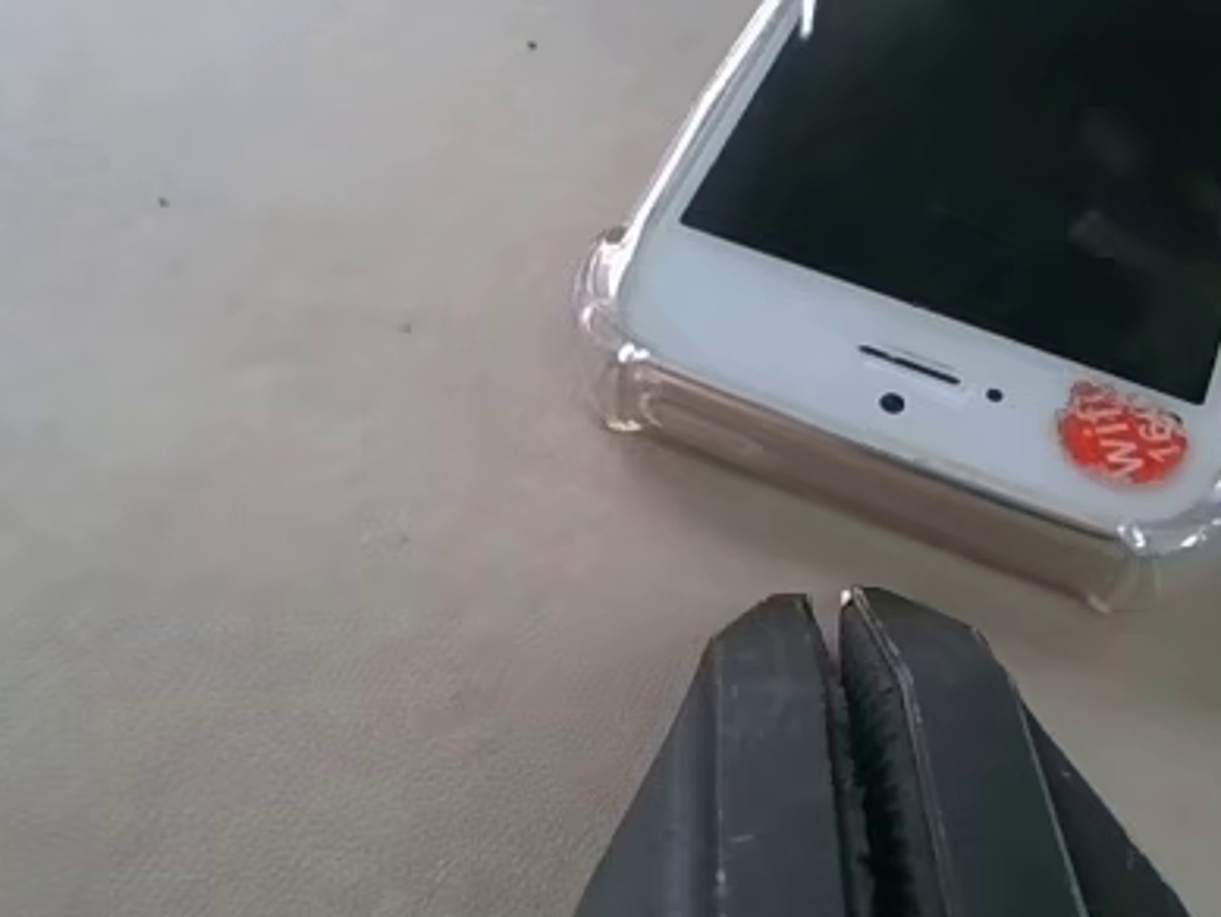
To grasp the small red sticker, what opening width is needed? ~1.1 centimetres
